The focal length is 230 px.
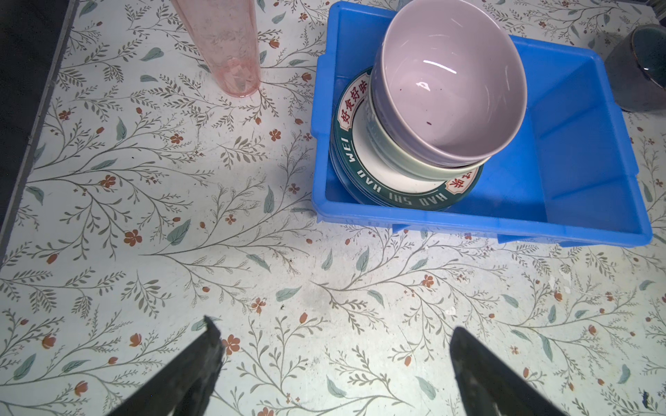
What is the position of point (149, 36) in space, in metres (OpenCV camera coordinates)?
(-0.271, -0.236, 0.344)

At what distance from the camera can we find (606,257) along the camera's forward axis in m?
0.346

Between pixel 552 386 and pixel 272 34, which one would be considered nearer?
pixel 552 386

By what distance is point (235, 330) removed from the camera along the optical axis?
264 millimetres

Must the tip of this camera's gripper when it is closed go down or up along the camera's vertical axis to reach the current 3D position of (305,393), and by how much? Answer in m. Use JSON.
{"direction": "down", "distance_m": 0.140}

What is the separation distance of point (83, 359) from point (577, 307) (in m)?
0.598

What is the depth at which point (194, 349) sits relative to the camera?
81 millimetres

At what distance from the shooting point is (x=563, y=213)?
0.327 m

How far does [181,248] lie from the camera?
0.278 metres

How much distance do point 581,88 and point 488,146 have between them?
23.6cm

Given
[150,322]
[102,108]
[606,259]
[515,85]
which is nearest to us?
[515,85]

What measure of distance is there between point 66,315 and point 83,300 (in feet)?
0.062

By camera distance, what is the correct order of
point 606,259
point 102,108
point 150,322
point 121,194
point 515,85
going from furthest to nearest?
point 606,259
point 102,108
point 121,194
point 150,322
point 515,85

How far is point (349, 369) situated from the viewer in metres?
0.268

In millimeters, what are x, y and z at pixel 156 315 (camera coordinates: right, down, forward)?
(-195, 111, 258)

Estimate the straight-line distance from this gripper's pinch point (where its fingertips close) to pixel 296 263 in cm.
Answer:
20.1

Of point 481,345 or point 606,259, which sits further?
point 606,259

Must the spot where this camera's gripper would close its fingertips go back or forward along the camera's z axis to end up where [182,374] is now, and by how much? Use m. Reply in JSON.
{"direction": "back", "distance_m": 0.022}

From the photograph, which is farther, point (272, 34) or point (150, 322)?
point (272, 34)

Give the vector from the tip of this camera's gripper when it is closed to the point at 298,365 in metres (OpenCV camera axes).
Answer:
(-0.039, 0.115, 0.169)

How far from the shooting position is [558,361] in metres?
0.300

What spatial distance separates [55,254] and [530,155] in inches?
25.28

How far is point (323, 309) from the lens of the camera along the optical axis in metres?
0.281

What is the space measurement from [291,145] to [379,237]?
170 millimetres

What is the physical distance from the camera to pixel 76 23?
33.4 centimetres

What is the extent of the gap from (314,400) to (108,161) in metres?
0.364

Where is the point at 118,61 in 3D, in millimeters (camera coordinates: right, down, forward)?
(-302, -193, 328)
